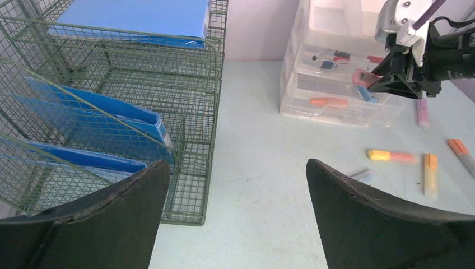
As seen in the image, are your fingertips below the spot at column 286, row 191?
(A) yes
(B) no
(B) no
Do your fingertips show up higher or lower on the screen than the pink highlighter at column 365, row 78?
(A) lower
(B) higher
(A) lower
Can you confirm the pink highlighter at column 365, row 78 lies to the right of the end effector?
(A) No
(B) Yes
(B) Yes
